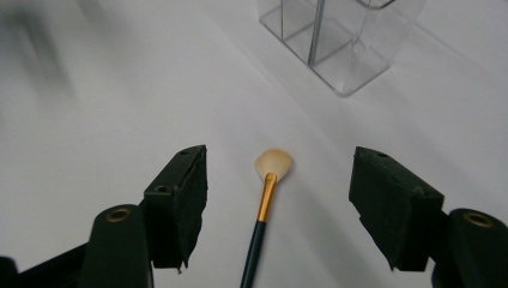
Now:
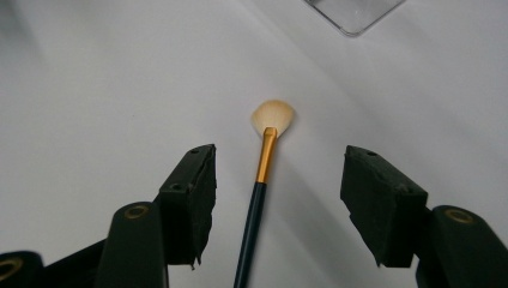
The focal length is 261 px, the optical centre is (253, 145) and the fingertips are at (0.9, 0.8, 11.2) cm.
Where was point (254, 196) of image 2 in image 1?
[255, 233]
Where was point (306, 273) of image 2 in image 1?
out of view
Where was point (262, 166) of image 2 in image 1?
[263, 207]
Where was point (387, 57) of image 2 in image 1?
[373, 115]
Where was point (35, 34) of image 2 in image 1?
[69, 73]
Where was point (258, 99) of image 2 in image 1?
[261, 147]
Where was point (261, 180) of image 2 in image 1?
[262, 219]
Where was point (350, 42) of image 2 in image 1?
[341, 101]
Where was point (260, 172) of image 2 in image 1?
[261, 212]
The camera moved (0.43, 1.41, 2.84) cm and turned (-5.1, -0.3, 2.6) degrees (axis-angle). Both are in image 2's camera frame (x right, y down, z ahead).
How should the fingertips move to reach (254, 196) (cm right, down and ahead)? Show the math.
Match in image 1: (255, 233)
Lens distortion: small
Without the rotation = (255, 233) rotated by (5.1, 0.3, -2.6) degrees = (260, 208)
Shift in y = 208 - 196 = 12 px
Pixels from centre = 208 - 145 = 63 px
Depth = (focal length · move down - pixels from centre · move ahead) / shift = (261 · 1.41 - 63 · 2.84) / 12 = (368.01 - 178.92) / 12 = 189.09 / 12 = 15.8 cm
Right of the camera = (x - centre x) · depth / focal length = (254 - 253) · 15.8 / 261 = 0.1 cm
Down from the camera = (y - centre y) · depth / focal length = (196 - 145) · 15.8 / 261 = 3.1 cm
From the fingertips = (right, down, depth) - fingertips = (0.1, 3.1, 15.8) - (0.9, 0.8, 11.2) = (-0.8, 2.3, 4.6) cm
If I closed now, would that point be between the fingertips? no
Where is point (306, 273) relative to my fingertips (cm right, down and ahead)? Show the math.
Match in image 1: out of view, so can't triangulate
Depth by eye ≈ 14.1 cm
Right of the camera = (x - centre x) · depth / focal length = (306 - 253) · 14.1 / 261 = 2.9 cm
Down from the camera = (y - centre y) · depth / focal length = (273 - 145) · 14.1 / 261 = 6.9 cm
From the fingertips = (right, down, depth) - fingertips = (2.9, 6.9, 14.1) - (0.9, 0.8, 11.2) = (2.0, 6.1, 2.9) cm
If I closed now, would that point be between the fingertips? no
